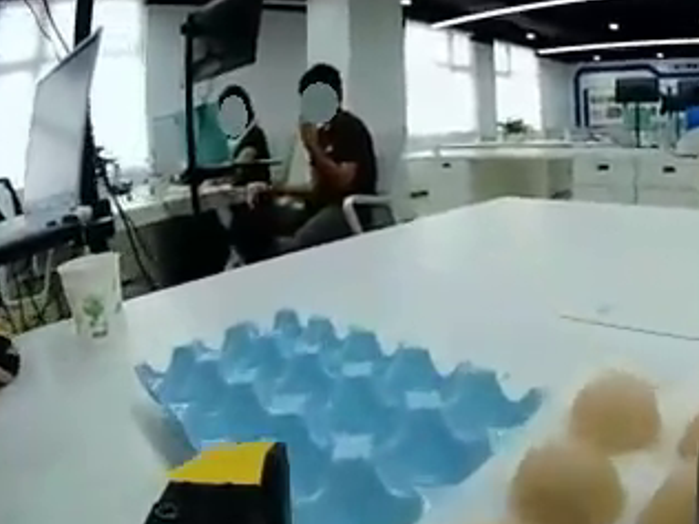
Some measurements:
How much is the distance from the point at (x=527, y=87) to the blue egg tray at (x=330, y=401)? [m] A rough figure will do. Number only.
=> 6.16
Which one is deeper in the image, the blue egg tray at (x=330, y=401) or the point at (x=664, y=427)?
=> blue egg tray at (x=330, y=401)
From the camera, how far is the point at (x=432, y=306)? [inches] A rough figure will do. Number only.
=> 18
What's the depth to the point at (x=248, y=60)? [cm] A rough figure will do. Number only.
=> 157
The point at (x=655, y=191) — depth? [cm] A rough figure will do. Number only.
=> 208
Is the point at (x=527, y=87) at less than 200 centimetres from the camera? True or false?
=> False.
